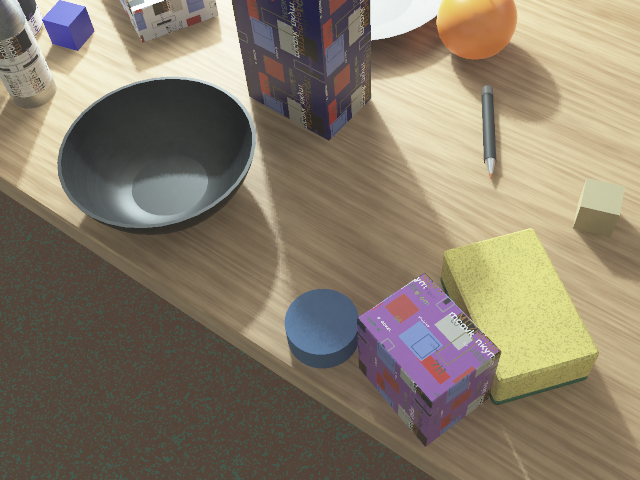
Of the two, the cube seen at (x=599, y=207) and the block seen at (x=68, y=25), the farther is the block.
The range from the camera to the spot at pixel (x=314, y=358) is 0.57 m.
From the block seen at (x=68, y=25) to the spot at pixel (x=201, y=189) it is 0.24 m.
